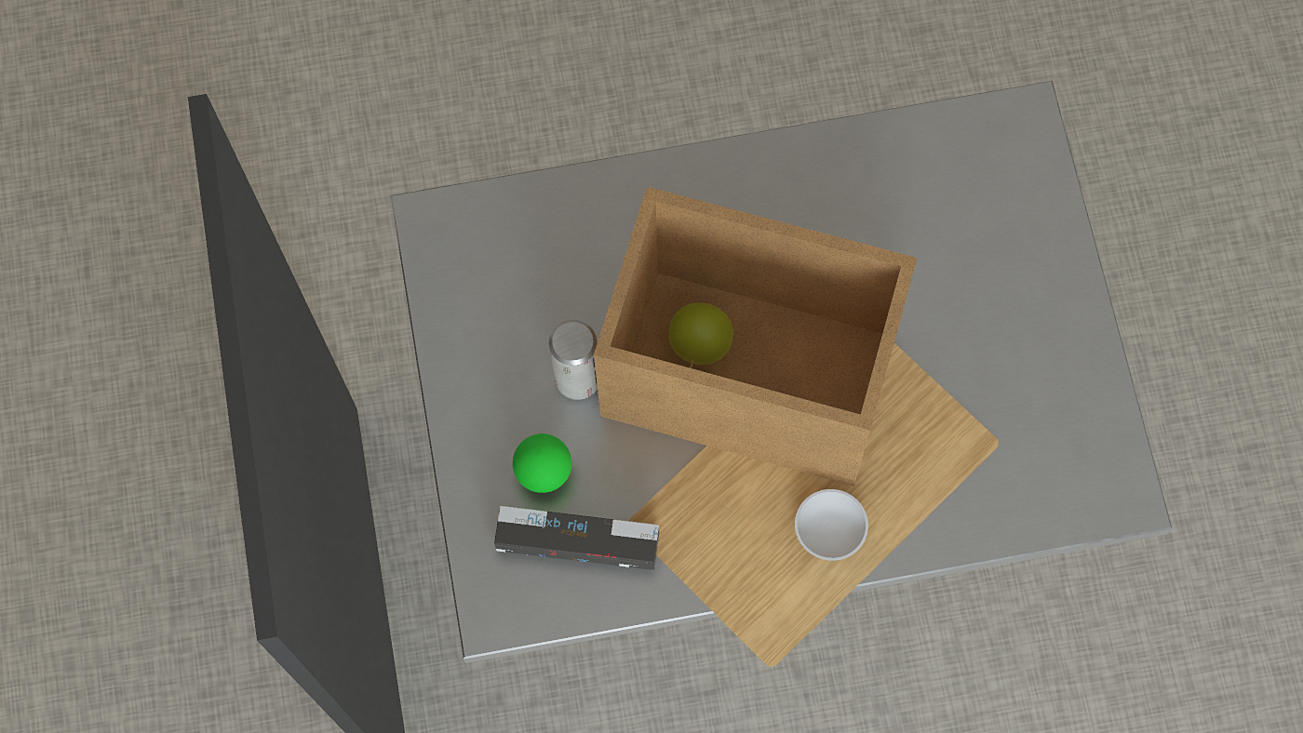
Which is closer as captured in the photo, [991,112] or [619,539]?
[619,539]

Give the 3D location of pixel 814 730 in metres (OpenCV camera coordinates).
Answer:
(0.239, 0.534, 3.159)

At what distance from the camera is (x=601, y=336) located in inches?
89.46

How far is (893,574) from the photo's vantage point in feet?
7.92

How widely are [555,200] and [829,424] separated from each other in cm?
50.0

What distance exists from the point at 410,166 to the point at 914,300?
1189 mm

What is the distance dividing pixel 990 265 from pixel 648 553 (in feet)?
1.76

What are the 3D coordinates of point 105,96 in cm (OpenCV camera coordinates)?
(-88.6, -43.9, 349.7)

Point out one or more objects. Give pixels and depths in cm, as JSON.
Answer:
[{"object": "can", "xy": [573, 359], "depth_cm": 235.6}, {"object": "box", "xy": [577, 538], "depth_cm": 239.0}]

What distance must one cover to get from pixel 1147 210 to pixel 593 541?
1.40 meters

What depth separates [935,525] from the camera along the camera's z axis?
2430 mm

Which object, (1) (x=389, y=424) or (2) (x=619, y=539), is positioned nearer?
(2) (x=619, y=539)

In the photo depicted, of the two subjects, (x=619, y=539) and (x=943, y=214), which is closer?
(x=619, y=539)

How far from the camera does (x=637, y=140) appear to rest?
346.0cm

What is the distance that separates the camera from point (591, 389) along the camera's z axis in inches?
96.80

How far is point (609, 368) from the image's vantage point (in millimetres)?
2295

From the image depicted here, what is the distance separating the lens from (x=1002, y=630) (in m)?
3.20

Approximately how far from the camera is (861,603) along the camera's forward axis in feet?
10.56
